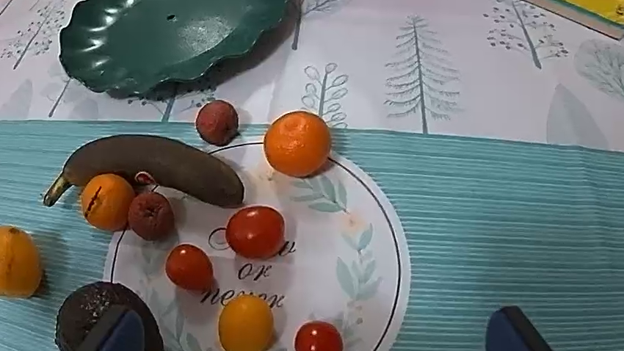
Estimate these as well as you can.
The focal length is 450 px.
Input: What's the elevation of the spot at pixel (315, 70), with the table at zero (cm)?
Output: Measured up from the table, the spot at pixel (315, 70) is at 0.0 centimeters.
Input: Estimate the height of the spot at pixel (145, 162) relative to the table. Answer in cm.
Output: The spot at pixel (145, 162) is 2.8 centimeters above the table.
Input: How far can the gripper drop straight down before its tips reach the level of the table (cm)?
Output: To bring its tips level with the table, the hand must descend 13.3 centimeters.
